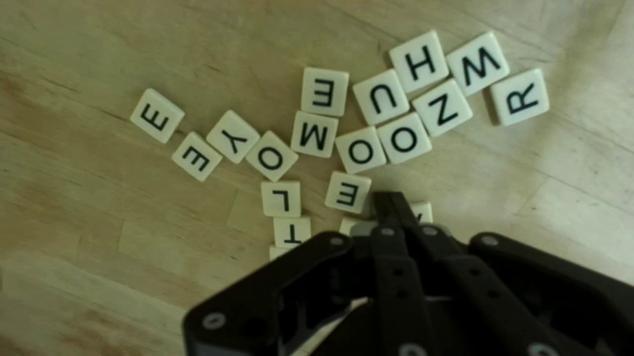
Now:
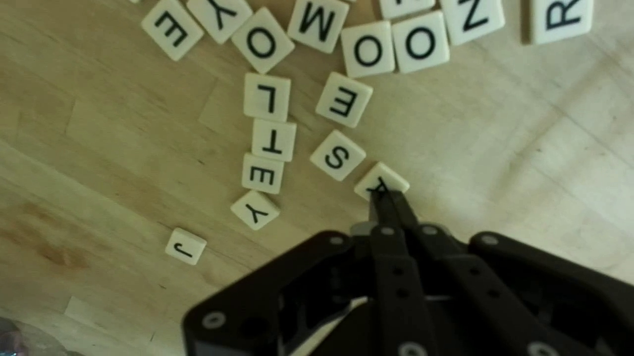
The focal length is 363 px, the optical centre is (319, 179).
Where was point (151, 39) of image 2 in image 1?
[181, 168]
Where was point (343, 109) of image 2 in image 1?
[349, 199]
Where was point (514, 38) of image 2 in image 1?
[485, 123]
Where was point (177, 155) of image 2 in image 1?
[212, 255]
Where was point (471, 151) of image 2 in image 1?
[471, 217]
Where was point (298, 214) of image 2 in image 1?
hidden
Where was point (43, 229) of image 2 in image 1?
[104, 331]
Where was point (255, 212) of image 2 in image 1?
hidden
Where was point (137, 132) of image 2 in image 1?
[176, 240]
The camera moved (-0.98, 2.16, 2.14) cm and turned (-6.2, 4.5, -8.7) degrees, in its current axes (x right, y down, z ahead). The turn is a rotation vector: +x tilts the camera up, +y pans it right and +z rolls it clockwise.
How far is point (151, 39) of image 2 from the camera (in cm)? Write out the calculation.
In image 1: (181, 168)
Lens distortion: small
Corrected for the turn = (181, 168) rotated by (6.2, -4.5, 8.7) degrees = (152, 103)
Shift in y = 103 - 39 = 64 px
Pixels from centre = 103 - 179 = -76 px
Depth = (focal length · move down - pixels from centre · move ahead) / shift = (363 · 2.16 - (-76) · 2.14) / 64 = (784.08 - (-162.64)) / 64 = 946.72 / 64 = 14.8 cm
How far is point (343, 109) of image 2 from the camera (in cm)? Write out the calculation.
In image 1: (349, 199)
Lens distortion: small
Corrected for the turn = (349, 199) rotated by (6.2, -4.5, 8.7) degrees = (320, 162)
Shift in y = 162 - 109 = 53 px
Pixels from centre = 162 - 179 = -17 px
Depth = (focal length · move down - pixels from centre · move ahead) / shift = (363 · 2.16 - (-17) · 2.14) / 53 = (784.08 - (-36.38)) / 53 = 820.46 / 53 = 15.5 cm
